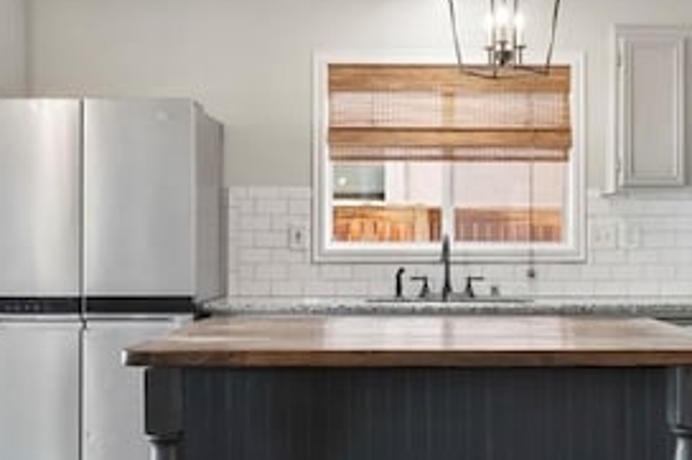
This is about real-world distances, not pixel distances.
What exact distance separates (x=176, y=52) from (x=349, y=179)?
1067mm

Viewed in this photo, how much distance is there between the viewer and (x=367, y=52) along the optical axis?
247 inches

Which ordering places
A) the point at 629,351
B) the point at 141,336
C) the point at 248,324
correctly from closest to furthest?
1. the point at 629,351
2. the point at 248,324
3. the point at 141,336

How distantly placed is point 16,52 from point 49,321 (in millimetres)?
1476

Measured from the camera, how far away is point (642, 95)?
5809 mm

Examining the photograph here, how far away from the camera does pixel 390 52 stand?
20.6ft

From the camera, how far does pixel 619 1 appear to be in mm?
6246

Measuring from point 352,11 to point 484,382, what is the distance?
11.4 feet

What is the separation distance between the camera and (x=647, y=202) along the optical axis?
6.22m

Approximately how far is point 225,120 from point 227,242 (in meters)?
0.61

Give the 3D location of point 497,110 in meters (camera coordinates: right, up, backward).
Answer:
(0.76, 0.60, -6.24)

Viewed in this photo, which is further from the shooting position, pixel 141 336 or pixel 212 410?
pixel 141 336

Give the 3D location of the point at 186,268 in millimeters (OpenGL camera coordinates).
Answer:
(-696, -169, -5544)

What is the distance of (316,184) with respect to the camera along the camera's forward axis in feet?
20.7

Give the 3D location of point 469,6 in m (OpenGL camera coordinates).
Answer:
(0.62, 1.13, -6.27)

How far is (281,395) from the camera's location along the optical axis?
126 inches

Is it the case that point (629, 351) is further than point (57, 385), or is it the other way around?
point (57, 385)

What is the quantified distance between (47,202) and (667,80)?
2891 mm

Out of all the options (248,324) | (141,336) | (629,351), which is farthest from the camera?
(141,336)

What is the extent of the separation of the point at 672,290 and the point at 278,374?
11.5ft

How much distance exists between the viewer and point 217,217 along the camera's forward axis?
6.15m

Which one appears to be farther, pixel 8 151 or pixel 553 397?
pixel 8 151

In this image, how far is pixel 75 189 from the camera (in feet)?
18.1
